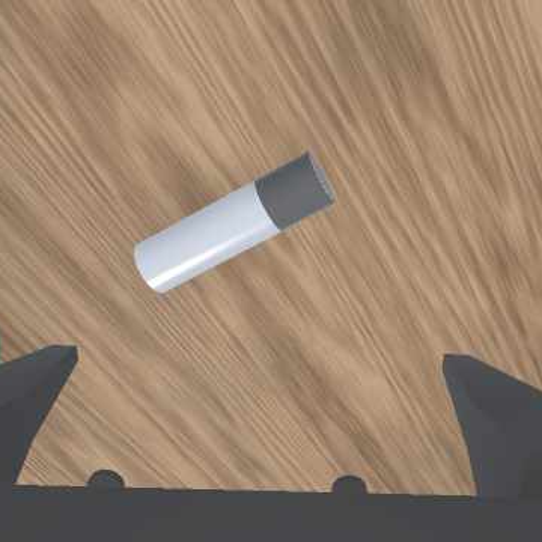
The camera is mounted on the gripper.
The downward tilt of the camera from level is 60°.
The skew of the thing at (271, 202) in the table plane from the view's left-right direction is 30°.
